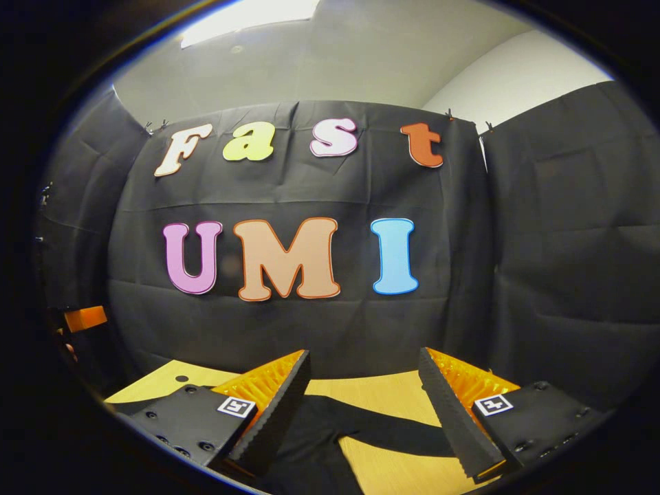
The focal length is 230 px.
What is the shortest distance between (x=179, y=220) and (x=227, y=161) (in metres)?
0.329

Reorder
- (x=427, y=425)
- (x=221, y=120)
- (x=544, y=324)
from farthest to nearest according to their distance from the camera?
(x=221, y=120), (x=544, y=324), (x=427, y=425)

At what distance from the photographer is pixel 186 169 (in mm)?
801

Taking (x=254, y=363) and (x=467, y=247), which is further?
(x=467, y=247)

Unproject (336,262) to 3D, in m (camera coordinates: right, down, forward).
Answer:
(0.021, 0.056, 0.740)

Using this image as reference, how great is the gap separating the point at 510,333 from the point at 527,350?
132mm

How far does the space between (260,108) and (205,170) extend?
0.433 m

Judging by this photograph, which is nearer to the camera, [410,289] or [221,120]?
[410,289]

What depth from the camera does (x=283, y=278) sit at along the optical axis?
718mm

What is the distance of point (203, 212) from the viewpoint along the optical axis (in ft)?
2.507

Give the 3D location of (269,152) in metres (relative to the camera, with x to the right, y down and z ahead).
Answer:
(-0.251, -0.438, 0.824)

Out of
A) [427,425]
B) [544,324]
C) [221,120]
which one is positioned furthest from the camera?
[221,120]

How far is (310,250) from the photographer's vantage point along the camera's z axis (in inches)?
28.95

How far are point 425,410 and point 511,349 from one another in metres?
0.592

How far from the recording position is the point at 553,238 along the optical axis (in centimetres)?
52.8

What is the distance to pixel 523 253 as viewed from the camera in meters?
0.676

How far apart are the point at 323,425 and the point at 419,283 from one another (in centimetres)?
60.2

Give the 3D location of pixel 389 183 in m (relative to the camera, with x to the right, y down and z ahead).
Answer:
(0.214, -0.277, 0.796)

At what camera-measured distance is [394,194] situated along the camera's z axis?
79.9 centimetres

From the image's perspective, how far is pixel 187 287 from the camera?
2.344 ft

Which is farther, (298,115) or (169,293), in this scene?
(298,115)

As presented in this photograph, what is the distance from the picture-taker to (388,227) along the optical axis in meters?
0.771

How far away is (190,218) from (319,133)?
2.084ft
